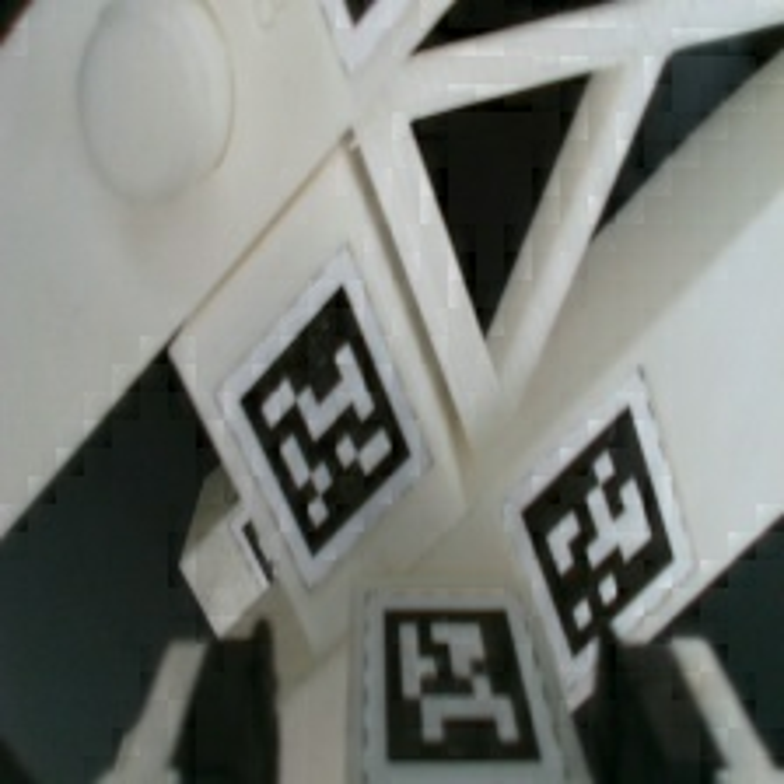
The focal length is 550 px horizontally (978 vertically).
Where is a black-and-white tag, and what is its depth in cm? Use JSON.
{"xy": [320, 411], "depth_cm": 9.1}
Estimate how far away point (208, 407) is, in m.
0.09
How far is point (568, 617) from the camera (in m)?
0.10
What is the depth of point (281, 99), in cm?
8.0
